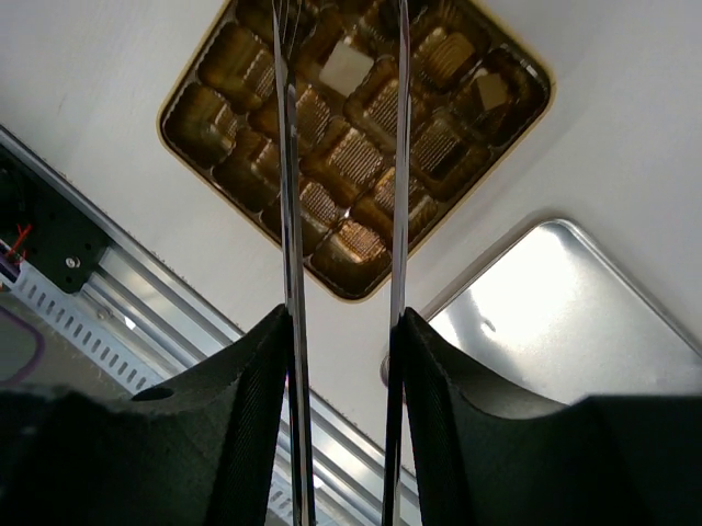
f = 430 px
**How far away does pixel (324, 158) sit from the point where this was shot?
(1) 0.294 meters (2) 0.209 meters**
(1)

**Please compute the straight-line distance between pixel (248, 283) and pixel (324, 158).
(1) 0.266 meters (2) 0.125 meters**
(2)

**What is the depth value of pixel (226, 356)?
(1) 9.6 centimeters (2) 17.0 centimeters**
(1)

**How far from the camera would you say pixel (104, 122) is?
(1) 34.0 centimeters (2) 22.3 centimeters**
(1)

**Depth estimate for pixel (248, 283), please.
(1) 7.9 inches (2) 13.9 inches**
(2)

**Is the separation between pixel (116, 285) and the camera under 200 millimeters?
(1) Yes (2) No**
(2)

